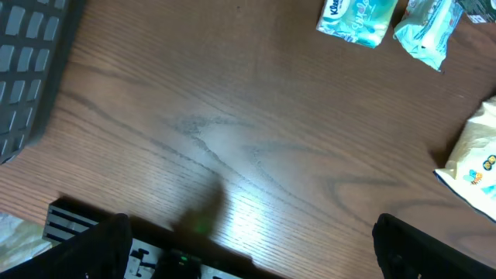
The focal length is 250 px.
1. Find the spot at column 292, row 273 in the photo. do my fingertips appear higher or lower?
The fingertips are higher in the photo.
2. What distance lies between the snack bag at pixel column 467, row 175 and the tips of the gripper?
Around 13.7 inches to the snack bag at pixel column 467, row 175.
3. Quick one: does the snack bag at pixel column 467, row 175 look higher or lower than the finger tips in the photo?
In the photo, the snack bag at pixel column 467, row 175 appears higher than the finger tips.
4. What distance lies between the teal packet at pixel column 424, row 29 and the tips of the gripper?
Around 11.2 inches to the teal packet at pixel column 424, row 29.
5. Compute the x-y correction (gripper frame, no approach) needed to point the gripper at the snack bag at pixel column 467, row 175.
The in-plane displacement from the gripper axis to the snack bag at pixel column 467, row 175 amounts to 10.7 inches right and 4.1 inches down.
